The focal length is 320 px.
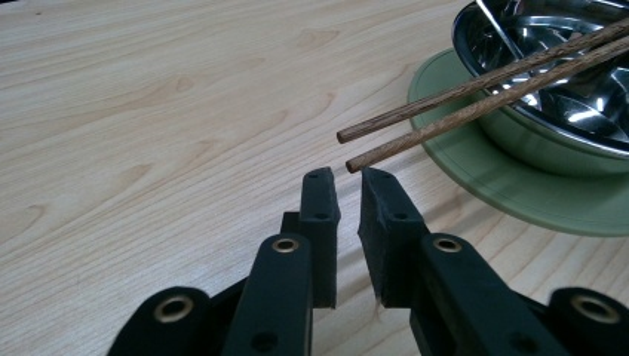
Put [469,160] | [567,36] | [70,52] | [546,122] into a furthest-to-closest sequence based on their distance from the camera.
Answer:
[70,52] → [567,36] → [469,160] → [546,122]

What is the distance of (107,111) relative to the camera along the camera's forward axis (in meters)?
0.20

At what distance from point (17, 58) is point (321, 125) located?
22.2 cm

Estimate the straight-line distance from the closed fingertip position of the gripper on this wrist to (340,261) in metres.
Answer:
0.04

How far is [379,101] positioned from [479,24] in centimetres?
6.8

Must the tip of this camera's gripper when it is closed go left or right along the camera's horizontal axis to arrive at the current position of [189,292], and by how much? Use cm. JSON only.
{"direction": "left", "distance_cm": 3.4}

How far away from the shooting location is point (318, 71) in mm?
222

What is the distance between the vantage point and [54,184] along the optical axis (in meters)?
0.16

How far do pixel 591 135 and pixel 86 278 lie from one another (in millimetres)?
209

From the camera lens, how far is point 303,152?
179 millimetres

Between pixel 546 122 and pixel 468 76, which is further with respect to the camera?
pixel 468 76

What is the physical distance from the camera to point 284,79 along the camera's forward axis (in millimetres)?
217

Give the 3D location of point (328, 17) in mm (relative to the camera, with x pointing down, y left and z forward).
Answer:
(-134, -13, 268)

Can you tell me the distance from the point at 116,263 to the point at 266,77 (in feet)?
0.46

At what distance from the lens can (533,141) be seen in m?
0.14

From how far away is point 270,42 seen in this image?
9.58 inches

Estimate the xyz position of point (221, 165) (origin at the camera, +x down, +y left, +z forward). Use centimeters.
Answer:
(-0.6, 4.9, 17.2)

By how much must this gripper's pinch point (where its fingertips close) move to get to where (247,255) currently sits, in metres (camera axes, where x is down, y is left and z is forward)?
(0.028, 0.040, 0.030)

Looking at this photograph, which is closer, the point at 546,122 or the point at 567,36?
the point at 546,122

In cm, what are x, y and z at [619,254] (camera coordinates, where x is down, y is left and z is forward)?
(3.5, -13.9, 14.5)

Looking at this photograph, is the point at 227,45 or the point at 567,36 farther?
the point at 227,45

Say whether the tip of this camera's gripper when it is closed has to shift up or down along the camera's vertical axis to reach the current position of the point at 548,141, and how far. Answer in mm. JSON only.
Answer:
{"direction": "up", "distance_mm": 22}

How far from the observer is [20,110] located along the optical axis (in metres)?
0.19

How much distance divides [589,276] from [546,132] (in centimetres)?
6.8

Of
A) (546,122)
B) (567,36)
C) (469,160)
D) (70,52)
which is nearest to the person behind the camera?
(546,122)

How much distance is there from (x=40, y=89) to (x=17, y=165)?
0.214 ft

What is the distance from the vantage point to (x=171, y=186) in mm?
164
